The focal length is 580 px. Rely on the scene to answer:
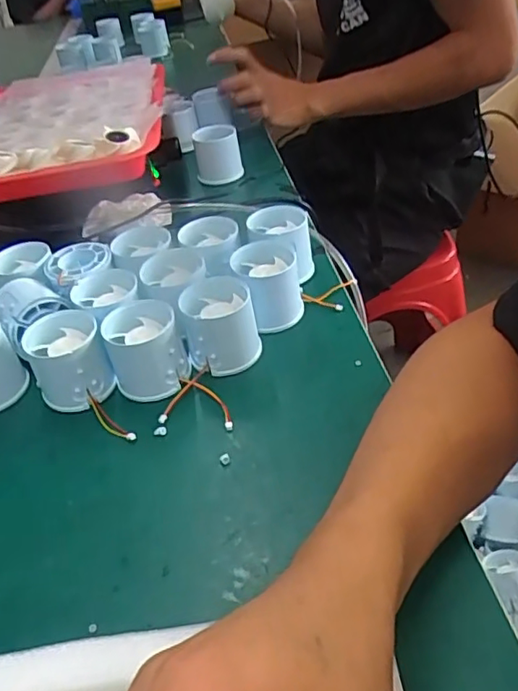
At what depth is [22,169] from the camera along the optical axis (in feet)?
1.757

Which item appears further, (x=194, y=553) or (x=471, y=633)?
(x=194, y=553)

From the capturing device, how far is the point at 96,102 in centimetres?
67.5

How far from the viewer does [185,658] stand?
0.169 metres

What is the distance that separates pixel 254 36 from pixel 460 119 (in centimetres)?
43.4

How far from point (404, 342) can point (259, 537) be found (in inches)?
45.84

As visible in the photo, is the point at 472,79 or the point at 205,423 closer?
the point at 205,423

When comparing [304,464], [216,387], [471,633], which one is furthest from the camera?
[216,387]

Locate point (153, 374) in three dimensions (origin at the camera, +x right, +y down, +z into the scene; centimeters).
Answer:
(-7.3, 2.0, 40.1)

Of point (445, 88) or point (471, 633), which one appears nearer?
point (471, 633)

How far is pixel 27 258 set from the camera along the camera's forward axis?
1.678 feet

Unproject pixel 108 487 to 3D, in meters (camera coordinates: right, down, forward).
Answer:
(-0.093, 0.088, 0.359)

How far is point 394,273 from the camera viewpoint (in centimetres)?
91.3

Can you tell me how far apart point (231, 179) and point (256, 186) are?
0.124 ft

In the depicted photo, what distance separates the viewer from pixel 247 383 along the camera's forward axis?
0.413 m

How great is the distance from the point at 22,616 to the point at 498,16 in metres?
0.745

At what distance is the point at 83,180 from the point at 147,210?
0.064m

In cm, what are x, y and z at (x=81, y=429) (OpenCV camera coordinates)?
(-12.3, 5.8, 40.0)

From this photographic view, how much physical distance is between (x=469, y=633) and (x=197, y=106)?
0.667m

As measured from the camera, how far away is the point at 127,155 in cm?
52.0

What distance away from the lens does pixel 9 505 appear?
0.358 meters

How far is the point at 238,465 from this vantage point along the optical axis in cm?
36.0

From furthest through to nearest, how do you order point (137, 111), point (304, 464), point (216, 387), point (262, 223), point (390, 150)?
1. point (390, 150)
2. point (137, 111)
3. point (262, 223)
4. point (216, 387)
5. point (304, 464)
